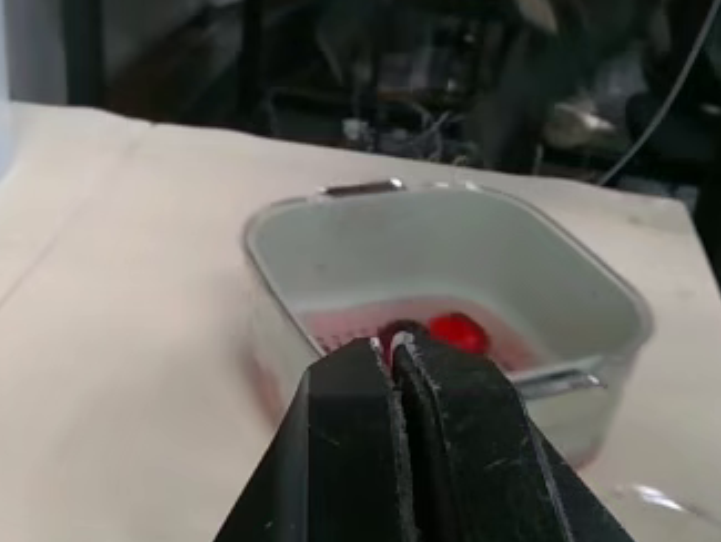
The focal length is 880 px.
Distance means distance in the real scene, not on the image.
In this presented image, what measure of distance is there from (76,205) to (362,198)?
21.2 centimetres

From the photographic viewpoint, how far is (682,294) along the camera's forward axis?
1.764 feet

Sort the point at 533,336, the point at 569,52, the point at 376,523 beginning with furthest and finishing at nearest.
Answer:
the point at 533,336 → the point at 569,52 → the point at 376,523

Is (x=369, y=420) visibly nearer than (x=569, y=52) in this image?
Yes

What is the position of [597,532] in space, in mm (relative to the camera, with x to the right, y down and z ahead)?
(18, 19, 65)

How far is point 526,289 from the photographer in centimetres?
44.2

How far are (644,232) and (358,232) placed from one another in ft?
0.85

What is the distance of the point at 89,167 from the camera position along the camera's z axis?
0.60 meters

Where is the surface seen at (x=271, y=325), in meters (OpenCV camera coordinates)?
(-0.036, 0.022, 0.353)

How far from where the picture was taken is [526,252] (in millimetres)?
440

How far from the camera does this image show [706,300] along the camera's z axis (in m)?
0.53

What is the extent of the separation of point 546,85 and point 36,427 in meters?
0.26

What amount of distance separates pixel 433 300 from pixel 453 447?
1.305 feet

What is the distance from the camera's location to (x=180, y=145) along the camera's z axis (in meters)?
0.64

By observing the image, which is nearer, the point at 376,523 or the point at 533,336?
the point at 376,523

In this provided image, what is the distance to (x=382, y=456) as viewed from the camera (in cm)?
6.9

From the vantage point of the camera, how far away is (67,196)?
0.56m

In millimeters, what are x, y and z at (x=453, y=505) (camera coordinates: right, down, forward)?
(7, 17, 63)

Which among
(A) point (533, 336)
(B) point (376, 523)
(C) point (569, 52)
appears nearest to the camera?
(B) point (376, 523)

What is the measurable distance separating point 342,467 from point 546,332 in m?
0.37

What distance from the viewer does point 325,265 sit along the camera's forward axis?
444 millimetres

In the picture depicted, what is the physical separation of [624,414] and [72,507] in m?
0.26
